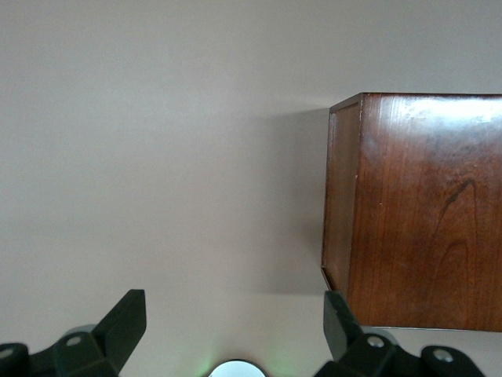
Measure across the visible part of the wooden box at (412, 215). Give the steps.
Actual size ≈ 33.6 cm
Endpoints: (411, 326), (415, 94)
Size in pixels = √((415 − 411)² + (326 − 94)²) = 232 px
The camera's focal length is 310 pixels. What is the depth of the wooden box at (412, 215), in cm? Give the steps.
Depth = focal length × actual size ÷ size in pixels = 310 × 33.6 ÷ 232 = 44.9 cm
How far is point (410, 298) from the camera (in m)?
0.447
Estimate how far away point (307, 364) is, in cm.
70.9
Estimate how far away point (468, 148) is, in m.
0.409
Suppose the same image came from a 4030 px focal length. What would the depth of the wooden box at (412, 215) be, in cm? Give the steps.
Depth = focal length × actual size ÷ size in pixels = 4030 × 33.6 ÷ 232 = 583.7 cm
